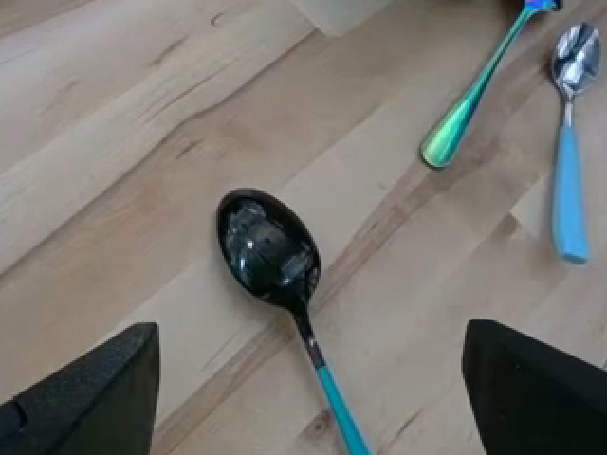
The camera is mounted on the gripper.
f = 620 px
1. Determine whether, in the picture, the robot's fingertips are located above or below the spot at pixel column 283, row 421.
above
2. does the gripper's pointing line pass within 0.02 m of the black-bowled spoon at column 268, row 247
no
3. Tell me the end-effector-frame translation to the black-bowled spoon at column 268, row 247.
0.006 m left, 0.043 m down and 0.162 m forward
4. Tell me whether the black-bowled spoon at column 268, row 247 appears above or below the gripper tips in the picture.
above
